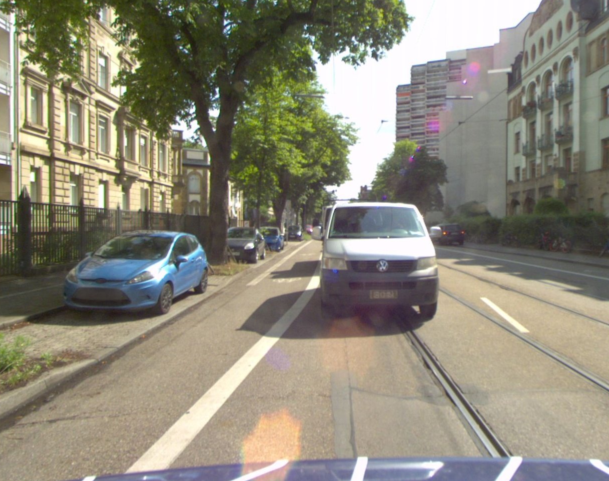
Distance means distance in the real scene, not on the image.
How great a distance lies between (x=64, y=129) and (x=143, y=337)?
21143 millimetres

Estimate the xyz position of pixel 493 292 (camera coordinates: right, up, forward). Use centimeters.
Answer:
(457, -124, 1038)

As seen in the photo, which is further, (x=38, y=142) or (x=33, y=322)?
(x=38, y=142)

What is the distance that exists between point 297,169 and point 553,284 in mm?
21647

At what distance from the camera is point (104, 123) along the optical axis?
2962 cm

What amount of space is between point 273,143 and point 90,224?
1057cm

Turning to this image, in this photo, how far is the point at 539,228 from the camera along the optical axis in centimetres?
2550

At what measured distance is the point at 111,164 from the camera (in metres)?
30.0

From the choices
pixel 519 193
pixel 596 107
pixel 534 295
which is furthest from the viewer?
pixel 519 193

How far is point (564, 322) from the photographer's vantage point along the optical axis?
7.01 meters

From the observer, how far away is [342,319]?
790 cm

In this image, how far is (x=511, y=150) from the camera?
44106 millimetres

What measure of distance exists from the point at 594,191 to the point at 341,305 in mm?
30187

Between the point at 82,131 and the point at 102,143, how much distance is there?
128 inches

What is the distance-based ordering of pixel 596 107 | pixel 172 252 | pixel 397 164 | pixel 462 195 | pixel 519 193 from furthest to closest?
pixel 397 164 > pixel 462 195 > pixel 519 193 > pixel 596 107 > pixel 172 252

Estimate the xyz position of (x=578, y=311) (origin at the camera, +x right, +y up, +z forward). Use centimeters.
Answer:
(519, -134, 796)

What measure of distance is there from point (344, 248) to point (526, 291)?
19.0ft

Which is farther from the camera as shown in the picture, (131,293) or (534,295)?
(534,295)

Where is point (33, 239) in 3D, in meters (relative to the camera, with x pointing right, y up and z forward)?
(-7.17, 0.04, 13.42)

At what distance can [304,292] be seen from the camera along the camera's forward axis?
11.4m

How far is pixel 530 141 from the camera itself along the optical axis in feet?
127

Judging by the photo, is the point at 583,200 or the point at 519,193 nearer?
the point at 583,200

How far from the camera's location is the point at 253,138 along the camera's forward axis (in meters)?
24.6
